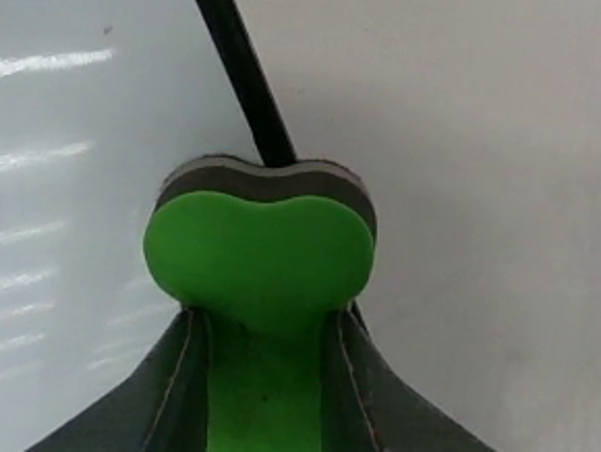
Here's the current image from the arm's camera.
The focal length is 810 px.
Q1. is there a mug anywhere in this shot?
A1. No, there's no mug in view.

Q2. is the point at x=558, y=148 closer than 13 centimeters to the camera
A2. No

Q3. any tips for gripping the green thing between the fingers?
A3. Squeeze the sides gently, keep the dark layer clear

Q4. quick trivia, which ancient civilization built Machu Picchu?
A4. The Inca

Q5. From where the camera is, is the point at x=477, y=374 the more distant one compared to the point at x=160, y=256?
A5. Yes

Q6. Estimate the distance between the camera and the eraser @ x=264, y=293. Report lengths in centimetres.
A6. The depth is 13.9 centimeters.

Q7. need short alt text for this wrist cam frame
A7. Gripper holding a green-topped eraser

